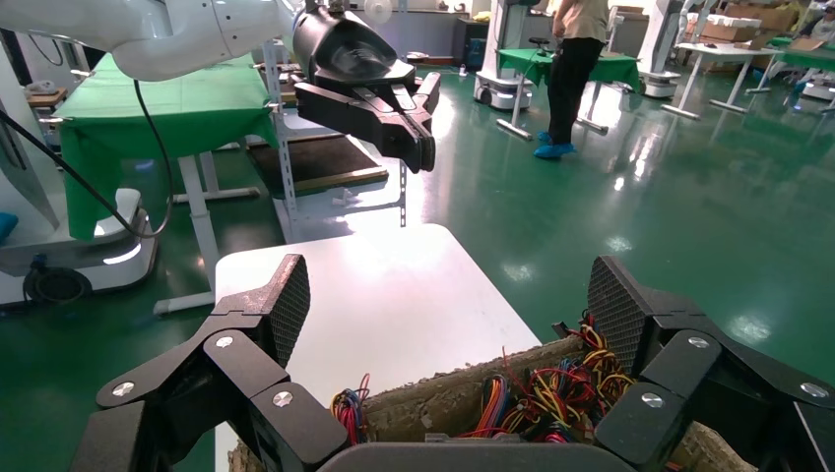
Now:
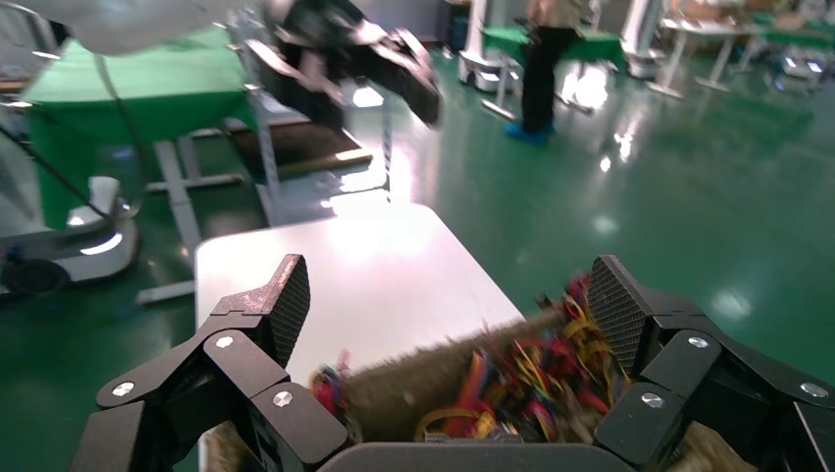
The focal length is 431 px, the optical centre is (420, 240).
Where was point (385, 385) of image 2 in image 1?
[403, 407]
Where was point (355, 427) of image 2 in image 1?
hidden
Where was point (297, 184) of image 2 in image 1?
[314, 199]
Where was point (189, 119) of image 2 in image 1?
[212, 136]
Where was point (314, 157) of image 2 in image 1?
[330, 173]
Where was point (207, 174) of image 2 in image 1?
[225, 187]
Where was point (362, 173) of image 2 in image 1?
[378, 190]
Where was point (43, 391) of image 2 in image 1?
[61, 398]
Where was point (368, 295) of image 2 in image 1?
[383, 313]
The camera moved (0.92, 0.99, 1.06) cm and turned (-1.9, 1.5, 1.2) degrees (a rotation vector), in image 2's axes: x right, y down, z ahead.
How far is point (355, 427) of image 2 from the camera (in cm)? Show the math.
Same point in image 1: hidden, so can't triangulate
Estimated depth: about 39.4 cm
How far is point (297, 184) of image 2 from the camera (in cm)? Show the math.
Same point in image 1: (314, 199)
Lens distortion: small
With the camera's turn undone = (314, 199) rotated by (1.9, -1.5, -1.2) degrees = (301, 187)
Shift in x = 301 - 297 = 4 px, too small to triangulate
Estimated depth: about 174.7 cm
